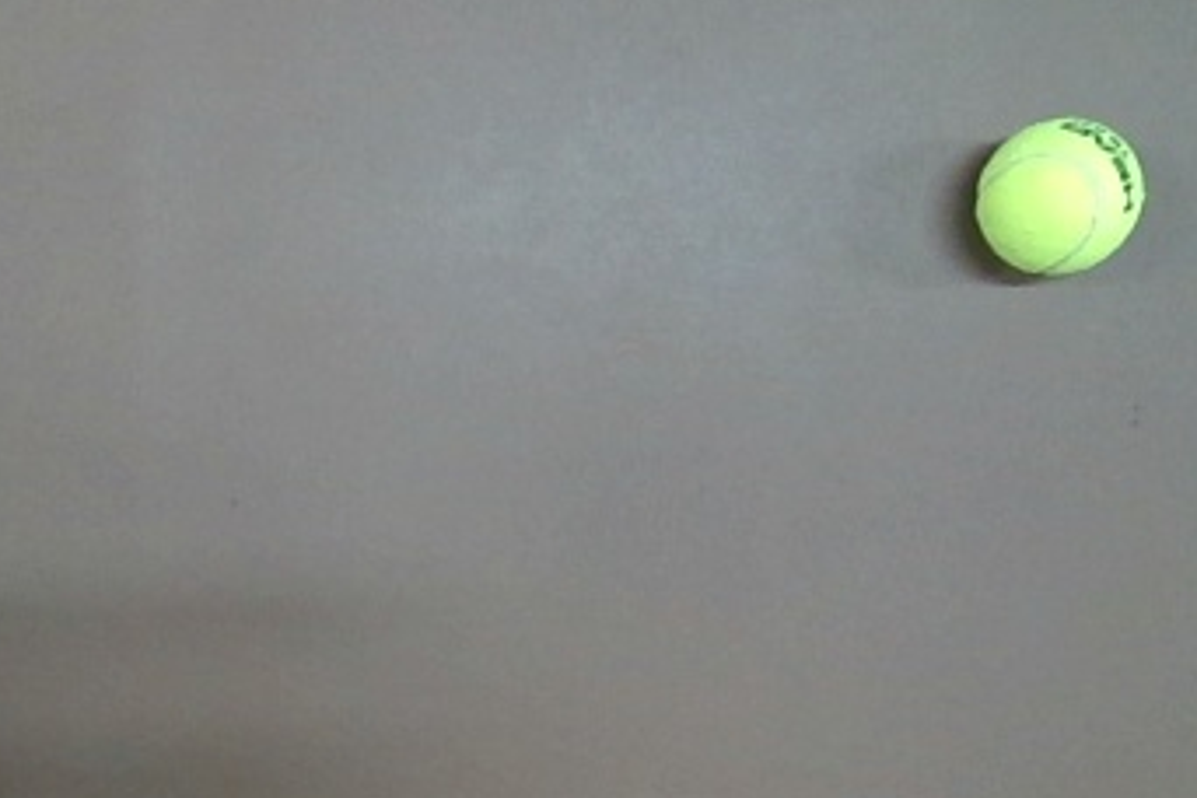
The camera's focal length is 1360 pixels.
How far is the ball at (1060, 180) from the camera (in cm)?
57.4
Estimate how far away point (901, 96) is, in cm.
61.3
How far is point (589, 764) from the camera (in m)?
0.659
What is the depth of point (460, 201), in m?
0.622
